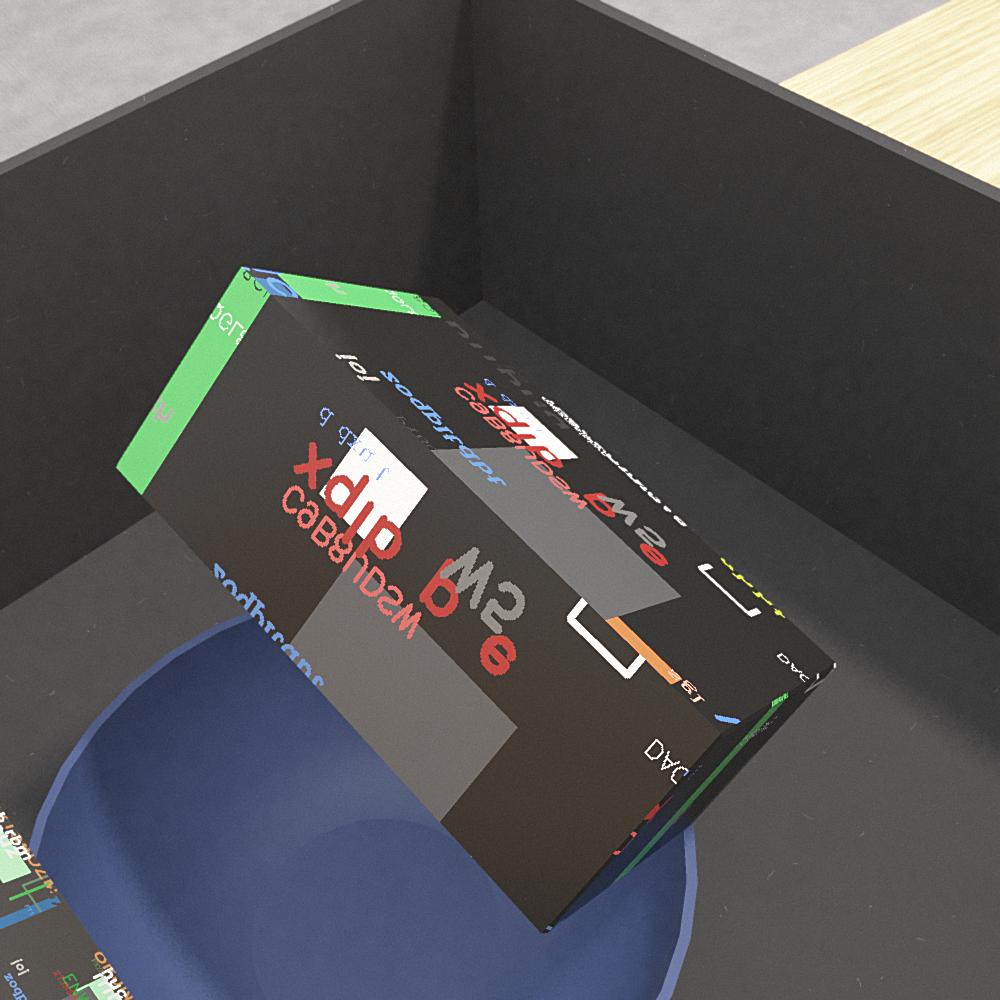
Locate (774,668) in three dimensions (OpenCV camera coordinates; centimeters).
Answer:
(6.7, 4.1, 34.1)

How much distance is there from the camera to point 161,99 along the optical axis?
1.486 ft

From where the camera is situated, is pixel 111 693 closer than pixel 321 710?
No

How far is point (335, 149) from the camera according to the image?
52.1 centimetres

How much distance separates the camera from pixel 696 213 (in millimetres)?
502

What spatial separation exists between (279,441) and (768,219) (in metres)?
0.218

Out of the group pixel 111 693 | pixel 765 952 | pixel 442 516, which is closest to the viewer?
pixel 442 516

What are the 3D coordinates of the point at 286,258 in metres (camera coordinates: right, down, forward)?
(-0.082, -0.092, 0.533)

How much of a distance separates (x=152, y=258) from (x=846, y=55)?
0.463 m

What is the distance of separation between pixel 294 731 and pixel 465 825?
0.158m

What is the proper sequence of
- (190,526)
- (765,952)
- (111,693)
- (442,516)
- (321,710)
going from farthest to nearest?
(111,693) → (321,710) → (765,952) → (190,526) → (442,516)

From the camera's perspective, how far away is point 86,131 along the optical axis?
0.440 metres

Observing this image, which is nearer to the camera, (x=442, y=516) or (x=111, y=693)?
(x=442, y=516)

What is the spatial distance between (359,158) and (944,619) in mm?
279

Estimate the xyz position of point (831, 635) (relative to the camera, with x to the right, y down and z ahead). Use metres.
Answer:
(0.121, 0.049, 0.508)

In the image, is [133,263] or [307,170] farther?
[307,170]

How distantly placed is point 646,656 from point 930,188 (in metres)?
0.202

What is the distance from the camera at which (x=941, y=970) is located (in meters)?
0.423

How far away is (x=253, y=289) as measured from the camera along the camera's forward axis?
1.112 feet

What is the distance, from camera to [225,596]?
526 mm

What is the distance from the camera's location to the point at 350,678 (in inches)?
13.04

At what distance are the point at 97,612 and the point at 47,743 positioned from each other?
0.057 metres

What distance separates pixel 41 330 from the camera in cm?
46.8
